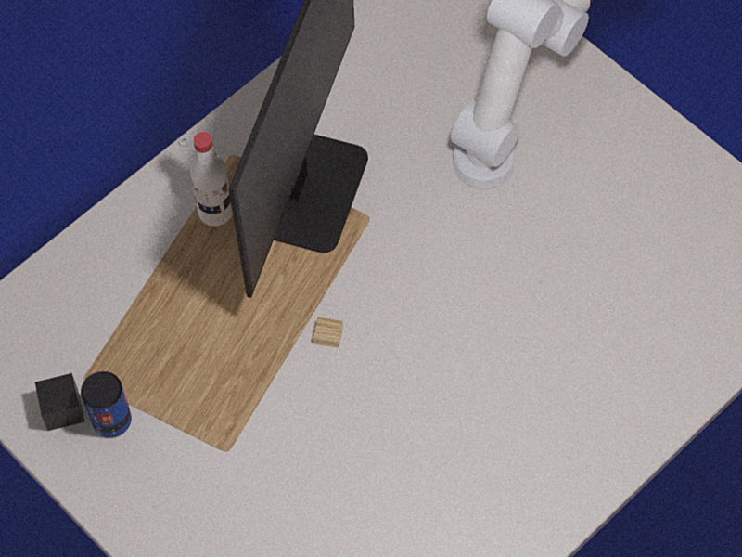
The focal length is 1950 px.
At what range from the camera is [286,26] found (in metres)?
4.56

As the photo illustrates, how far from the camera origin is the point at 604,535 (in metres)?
3.95

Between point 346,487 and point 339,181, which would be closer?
point 346,487

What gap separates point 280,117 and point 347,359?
1.463 ft

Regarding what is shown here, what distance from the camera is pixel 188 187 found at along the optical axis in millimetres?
3380

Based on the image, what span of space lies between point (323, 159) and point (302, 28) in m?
0.42

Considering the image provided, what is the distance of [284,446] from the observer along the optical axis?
3.15m

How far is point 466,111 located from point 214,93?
1314 mm

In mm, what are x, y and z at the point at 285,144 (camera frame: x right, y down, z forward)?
(-136, -213, 3093)

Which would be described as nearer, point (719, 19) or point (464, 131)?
point (464, 131)

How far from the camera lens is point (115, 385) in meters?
3.07

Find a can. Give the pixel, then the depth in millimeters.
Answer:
(106, 404), 3055 millimeters

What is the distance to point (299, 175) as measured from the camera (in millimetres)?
3305

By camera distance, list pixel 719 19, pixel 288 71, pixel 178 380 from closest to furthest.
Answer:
1. pixel 288 71
2. pixel 178 380
3. pixel 719 19

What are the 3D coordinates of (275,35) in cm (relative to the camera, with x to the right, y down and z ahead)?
(-22.2, -56.7, 454.7)

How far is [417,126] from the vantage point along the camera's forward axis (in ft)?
11.24

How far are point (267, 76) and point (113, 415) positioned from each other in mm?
736

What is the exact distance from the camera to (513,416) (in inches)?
124.53
